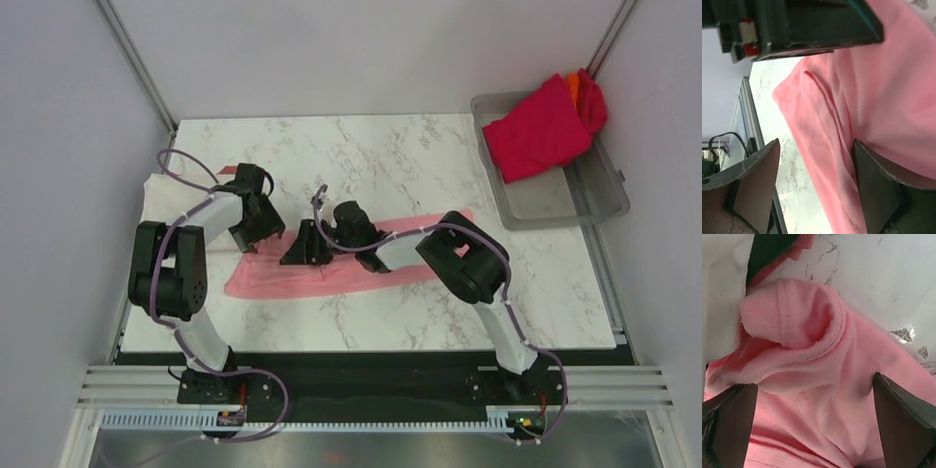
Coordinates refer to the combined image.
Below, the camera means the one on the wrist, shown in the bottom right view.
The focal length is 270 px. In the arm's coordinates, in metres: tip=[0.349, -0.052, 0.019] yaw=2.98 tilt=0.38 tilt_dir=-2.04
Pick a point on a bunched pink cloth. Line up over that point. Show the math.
Bunched pink cloth: at (819, 362)
Where the gripper would land: (813, 382)
Error right in the picture ≈ 0.002 m
Error up in the picture ≈ 0.019 m
Picture right, in the arm's axes = (cos(yaw), sin(yaw)) = (cos(2.98), sin(2.98)) = (-0.987, 0.161)
Picture up, in the arm's axes = (-sin(yaw), cos(yaw)) = (-0.161, -0.987)
Move = error right × picture right + error up × picture up = 0.002 × (-0.987, 0.161) + 0.019 × (-0.161, -0.987) = (-0.005, -0.018) m
New position = tip + move = (0.349, -0.052) + (-0.005, -0.018) = (0.344, -0.070) m
Distance to move = √((-0.005)² + (-0.018)²) = 0.019 m
Already lined up (within 0.02 m)? 0.019 < 0.02, so yes
